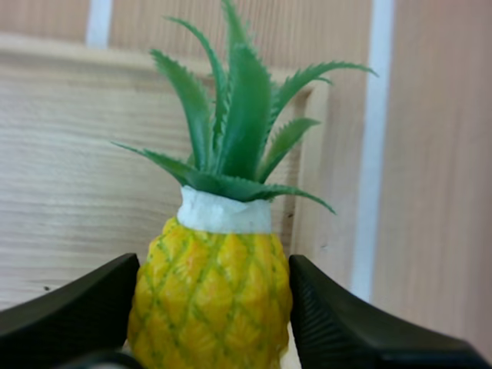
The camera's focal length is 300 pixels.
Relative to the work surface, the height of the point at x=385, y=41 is 0.0 cm.
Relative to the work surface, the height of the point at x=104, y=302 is 7.4 cm.
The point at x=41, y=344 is 10.1 cm above the work surface.
